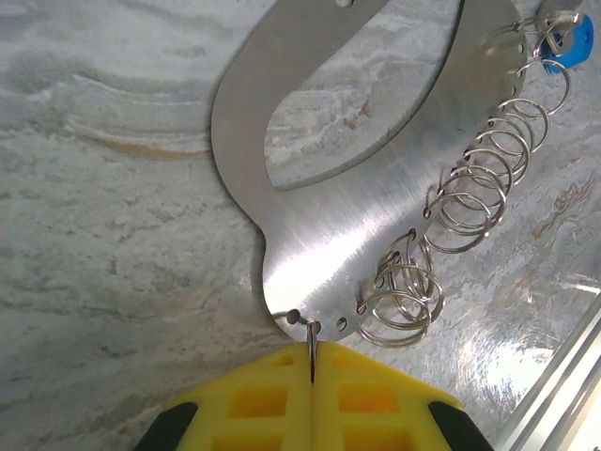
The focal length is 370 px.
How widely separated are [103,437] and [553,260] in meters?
0.214

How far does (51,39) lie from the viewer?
0.215 feet

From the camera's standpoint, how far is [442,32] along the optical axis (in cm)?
12.6

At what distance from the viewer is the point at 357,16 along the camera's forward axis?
0.341 feet

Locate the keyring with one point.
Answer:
[313, 351]

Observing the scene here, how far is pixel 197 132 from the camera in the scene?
82 millimetres

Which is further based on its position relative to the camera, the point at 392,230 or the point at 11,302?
the point at 392,230

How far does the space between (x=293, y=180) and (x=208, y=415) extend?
59 millimetres

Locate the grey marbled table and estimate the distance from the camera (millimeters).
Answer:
(113,282), 76 millimeters

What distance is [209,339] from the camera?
0.089 meters

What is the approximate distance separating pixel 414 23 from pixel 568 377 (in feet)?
0.770

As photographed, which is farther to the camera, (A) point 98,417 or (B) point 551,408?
(B) point 551,408

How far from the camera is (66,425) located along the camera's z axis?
0.241 ft

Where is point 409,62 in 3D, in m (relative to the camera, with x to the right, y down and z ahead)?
(0.034, -0.053, 0.118)

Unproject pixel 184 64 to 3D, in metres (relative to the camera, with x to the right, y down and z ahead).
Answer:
(-0.026, -0.035, 0.079)

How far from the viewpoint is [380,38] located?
11.0cm

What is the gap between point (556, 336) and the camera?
0.209m

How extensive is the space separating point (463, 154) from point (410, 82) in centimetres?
3.7

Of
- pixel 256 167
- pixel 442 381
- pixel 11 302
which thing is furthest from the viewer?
pixel 442 381
